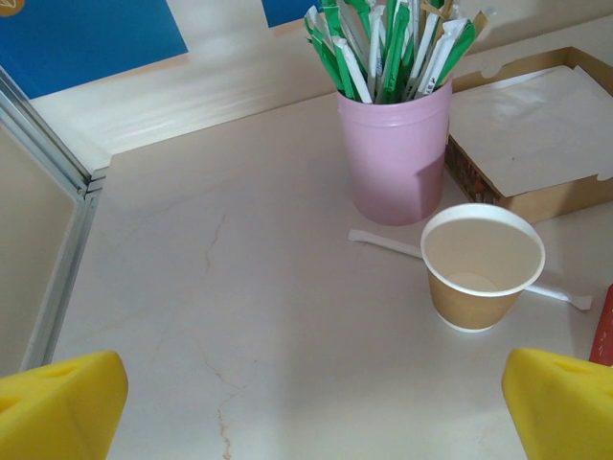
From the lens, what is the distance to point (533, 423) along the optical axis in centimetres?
8.3

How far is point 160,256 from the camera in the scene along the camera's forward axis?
477mm

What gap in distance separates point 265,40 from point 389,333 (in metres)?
0.457

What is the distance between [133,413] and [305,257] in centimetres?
22.9

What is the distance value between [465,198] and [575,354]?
19.2 cm

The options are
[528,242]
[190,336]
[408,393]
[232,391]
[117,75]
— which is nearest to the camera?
[528,242]

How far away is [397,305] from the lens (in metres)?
0.368

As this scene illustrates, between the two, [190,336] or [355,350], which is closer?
[355,350]

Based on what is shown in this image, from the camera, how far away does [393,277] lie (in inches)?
15.32

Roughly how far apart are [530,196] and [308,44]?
395 millimetres

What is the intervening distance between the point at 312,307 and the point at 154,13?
45.1 centimetres

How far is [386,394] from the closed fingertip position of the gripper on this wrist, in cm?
25.7

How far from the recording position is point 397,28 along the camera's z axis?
0.302 m

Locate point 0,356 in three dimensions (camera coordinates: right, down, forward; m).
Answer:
(-0.363, 0.150, 0.442)

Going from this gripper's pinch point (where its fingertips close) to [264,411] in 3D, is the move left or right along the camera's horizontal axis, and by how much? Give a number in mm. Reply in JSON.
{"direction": "left", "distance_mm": 39}

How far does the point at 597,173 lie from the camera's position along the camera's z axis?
372mm

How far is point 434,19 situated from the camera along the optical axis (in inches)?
11.31

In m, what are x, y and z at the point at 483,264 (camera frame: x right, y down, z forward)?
(0.167, 0.033, 0.356)

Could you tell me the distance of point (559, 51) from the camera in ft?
1.622

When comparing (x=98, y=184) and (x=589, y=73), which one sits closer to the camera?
(x=589, y=73)

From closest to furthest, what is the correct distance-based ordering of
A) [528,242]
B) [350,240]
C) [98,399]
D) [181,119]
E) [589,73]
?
[98,399] < [528,242] < [350,240] < [589,73] < [181,119]

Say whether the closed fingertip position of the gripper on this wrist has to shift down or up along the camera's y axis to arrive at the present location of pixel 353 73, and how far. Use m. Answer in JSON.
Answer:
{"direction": "up", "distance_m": 0.164}

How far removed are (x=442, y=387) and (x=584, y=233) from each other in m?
0.219

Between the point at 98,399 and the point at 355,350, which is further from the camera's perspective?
the point at 355,350

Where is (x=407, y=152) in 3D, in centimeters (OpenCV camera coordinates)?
(9.5, -7.2, 35.5)

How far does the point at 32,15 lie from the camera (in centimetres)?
49.0

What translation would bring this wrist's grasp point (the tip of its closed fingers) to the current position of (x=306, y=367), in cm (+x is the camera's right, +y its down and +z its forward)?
(-0.3, 9.3, 25.5)
